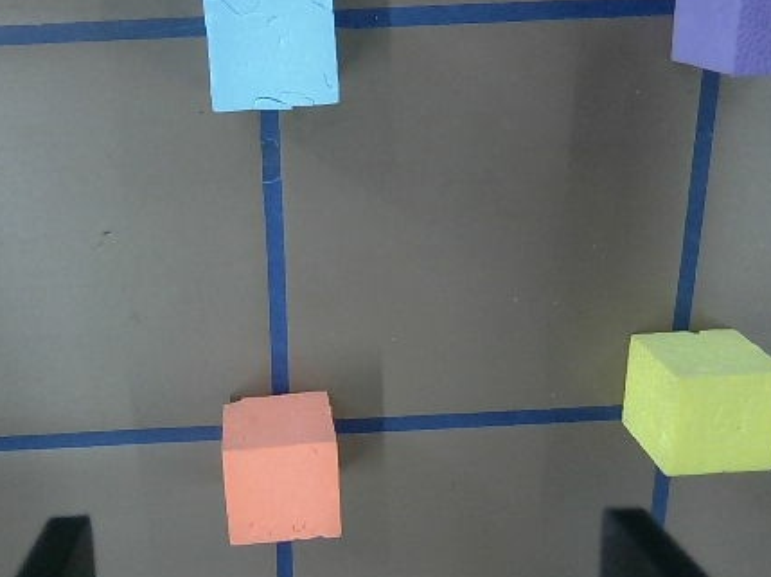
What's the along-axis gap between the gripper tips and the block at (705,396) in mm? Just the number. 271
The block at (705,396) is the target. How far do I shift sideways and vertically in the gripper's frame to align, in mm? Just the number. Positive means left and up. [-209, -59]
